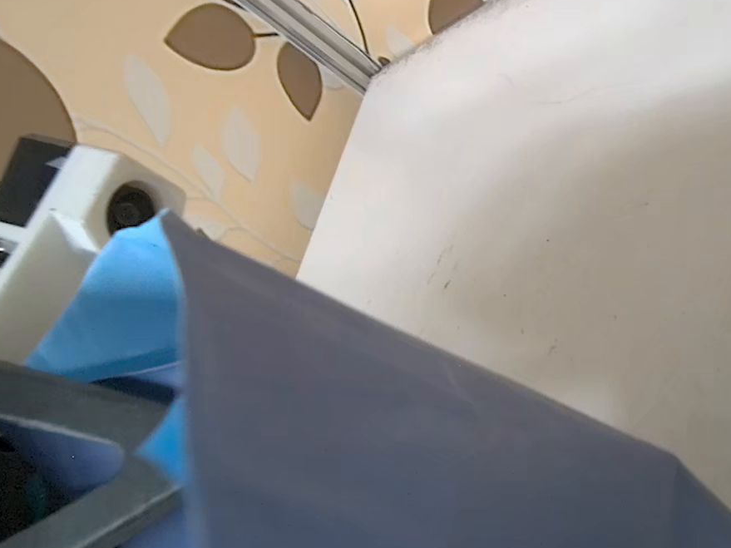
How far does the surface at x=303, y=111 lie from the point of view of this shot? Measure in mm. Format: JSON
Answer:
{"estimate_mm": 788}
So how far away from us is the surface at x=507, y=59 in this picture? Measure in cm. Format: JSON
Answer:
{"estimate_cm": 46.4}
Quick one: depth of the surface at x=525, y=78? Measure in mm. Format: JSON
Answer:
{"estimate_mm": 426}
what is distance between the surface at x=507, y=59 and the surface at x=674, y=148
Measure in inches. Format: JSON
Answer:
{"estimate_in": 8.8}
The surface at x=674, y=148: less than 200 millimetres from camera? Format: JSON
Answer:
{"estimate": false}
